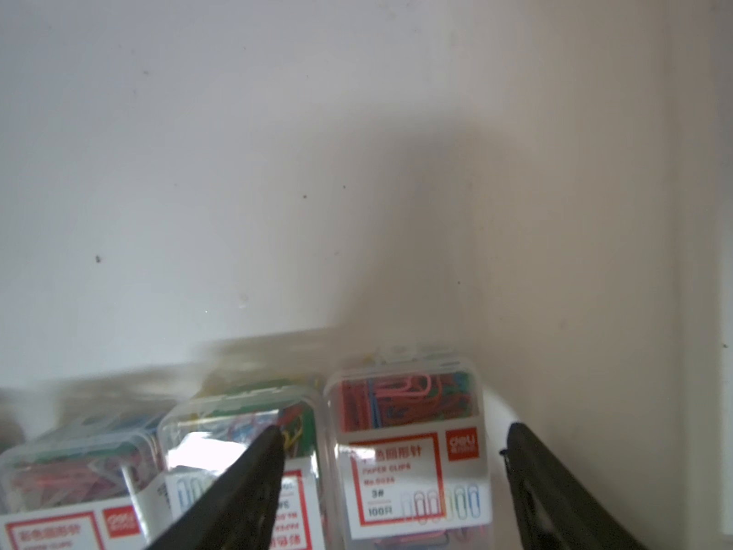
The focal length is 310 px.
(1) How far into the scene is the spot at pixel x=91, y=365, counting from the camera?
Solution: 12.4 cm.
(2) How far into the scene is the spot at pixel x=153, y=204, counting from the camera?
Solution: 11.4 cm.
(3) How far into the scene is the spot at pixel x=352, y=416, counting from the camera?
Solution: 10.0 cm.
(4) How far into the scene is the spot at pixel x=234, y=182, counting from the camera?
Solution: 11.2 cm.
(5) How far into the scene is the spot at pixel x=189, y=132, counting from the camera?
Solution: 11.1 cm.
